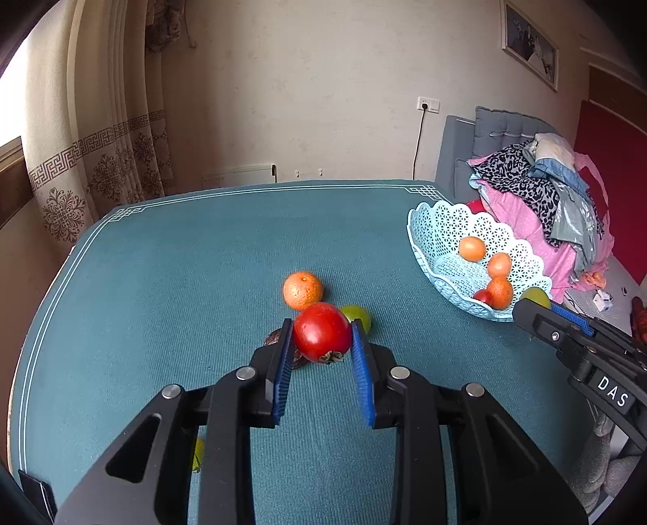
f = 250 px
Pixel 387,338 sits 23.2 centimeters from the camera.
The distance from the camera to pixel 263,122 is 115.4 centimeters.
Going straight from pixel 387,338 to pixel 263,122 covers 130.3 centimeters.
